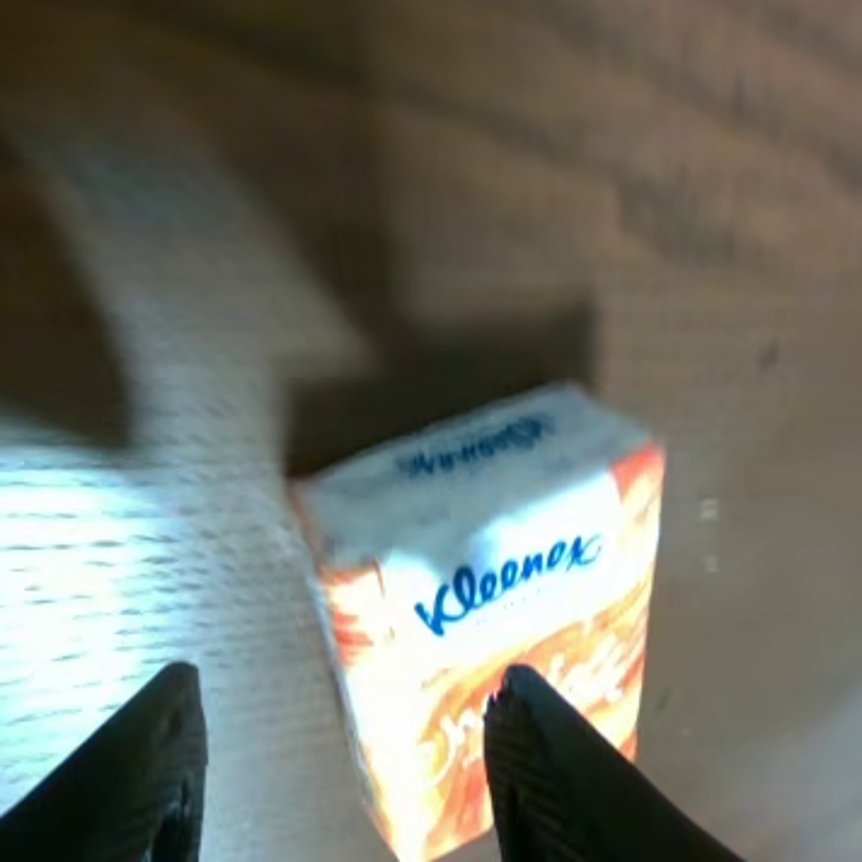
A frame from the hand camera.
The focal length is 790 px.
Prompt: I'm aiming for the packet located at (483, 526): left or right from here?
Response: I'm going with right.

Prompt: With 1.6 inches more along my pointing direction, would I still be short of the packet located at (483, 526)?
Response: No.

